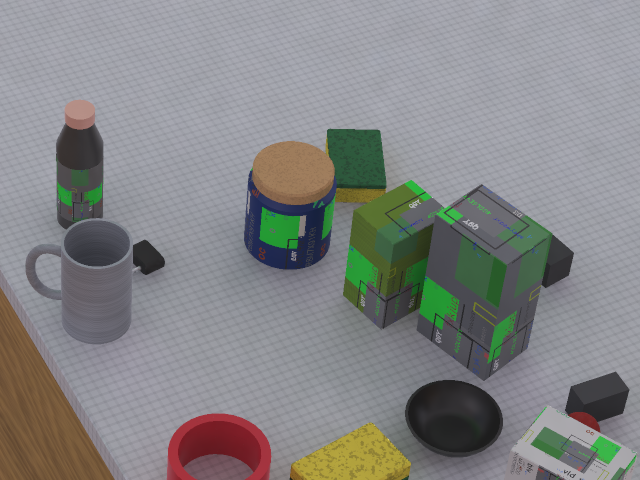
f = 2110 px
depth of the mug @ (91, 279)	2.01 m.
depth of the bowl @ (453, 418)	2.03 m.
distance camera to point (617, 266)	2.21 m.
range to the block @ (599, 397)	2.03 m.
